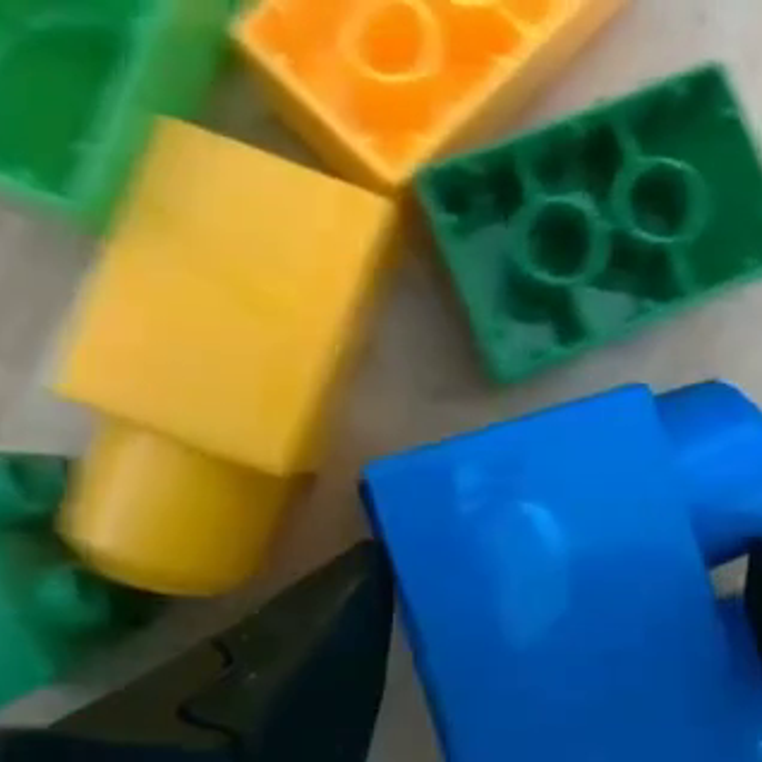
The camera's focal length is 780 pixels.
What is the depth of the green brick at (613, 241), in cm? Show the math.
True size ≈ 3.1 cm
Edges: (562, 118), (647, 321)
Apparent size = √((647 - 562)² + (321 - 118)²) = 220 px
Depth = focal length · true size / apparent size = 780 · 3.1 / 220 = 11.0 cm
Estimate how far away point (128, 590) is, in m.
0.108
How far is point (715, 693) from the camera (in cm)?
9.7
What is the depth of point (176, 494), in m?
0.098
